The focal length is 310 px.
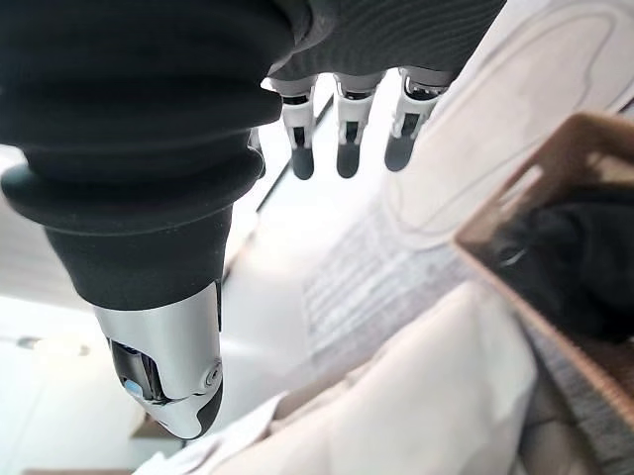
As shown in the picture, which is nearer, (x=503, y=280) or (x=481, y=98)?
(x=503, y=280)

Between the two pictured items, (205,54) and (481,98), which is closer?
(205,54)

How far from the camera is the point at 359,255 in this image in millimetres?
1181

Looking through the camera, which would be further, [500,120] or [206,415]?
[500,120]

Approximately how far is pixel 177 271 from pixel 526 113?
982 mm

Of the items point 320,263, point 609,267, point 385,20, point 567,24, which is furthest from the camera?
point 320,263

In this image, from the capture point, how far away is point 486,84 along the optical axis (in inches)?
35.80

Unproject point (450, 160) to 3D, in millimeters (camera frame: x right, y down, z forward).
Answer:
(443, -278, 940)

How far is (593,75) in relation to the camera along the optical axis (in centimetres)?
66.1

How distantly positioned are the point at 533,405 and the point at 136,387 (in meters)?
0.497

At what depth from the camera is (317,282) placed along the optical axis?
1.382 m

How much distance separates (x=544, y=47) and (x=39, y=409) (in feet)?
9.030

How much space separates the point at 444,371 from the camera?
42.9cm

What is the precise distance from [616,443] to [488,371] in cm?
20.9

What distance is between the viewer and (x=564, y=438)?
0.372 meters

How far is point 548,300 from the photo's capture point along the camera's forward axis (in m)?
0.416

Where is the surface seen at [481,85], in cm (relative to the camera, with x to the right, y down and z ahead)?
(52.9, -49.7, 92.3)

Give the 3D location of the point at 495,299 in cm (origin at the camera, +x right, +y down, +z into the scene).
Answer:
(30.0, 7.3, 48.7)

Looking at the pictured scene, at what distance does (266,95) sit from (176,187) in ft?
0.091

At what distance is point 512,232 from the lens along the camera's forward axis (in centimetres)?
49.2

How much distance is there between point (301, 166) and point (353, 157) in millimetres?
29

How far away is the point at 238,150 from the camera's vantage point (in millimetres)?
64

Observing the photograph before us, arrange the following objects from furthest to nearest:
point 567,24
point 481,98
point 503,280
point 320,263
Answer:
point 320,263 > point 481,98 > point 567,24 > point 503,280
